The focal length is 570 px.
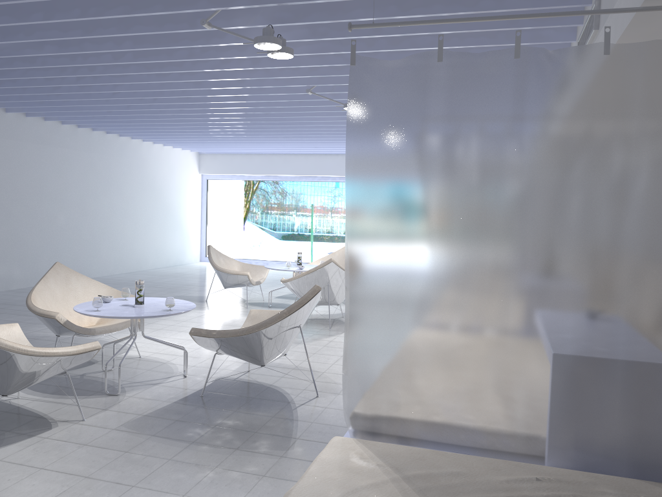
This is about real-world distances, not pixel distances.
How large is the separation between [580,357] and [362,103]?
4.05 feet

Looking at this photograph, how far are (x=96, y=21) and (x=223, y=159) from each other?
8660 mm

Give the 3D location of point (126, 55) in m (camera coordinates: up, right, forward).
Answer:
(1.63, -1.74, 4.87)

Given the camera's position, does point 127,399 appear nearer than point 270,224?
Yes

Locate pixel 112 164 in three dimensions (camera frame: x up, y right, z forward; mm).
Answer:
(1479, -3836, 10051)

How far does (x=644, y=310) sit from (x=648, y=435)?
0.44m

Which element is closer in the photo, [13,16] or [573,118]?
[573,118]

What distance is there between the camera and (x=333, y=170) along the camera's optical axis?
39.5 feet

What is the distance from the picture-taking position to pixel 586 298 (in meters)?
2.02

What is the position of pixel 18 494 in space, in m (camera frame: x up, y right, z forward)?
(-1.05, -1.34, 2.45)

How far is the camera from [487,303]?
2139 mm

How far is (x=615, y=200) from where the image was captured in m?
2.00

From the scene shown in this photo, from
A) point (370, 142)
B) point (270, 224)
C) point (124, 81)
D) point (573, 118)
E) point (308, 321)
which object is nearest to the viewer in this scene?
point (573, 118)

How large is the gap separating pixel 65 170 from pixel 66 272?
484 cm

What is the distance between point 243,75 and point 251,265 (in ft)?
10.6

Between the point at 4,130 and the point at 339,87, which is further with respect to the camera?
the point at 4,130

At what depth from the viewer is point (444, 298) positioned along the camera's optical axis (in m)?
2.17

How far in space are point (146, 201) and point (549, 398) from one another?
33.1ft

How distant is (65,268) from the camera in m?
4.79

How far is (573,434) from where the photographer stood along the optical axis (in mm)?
2061

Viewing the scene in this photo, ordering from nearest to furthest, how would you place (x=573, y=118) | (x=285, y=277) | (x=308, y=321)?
(x=573, y=118) → (x=308, y=321) → (x=285, y=277)

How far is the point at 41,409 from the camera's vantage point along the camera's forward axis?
345 centimetres

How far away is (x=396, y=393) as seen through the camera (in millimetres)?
2253
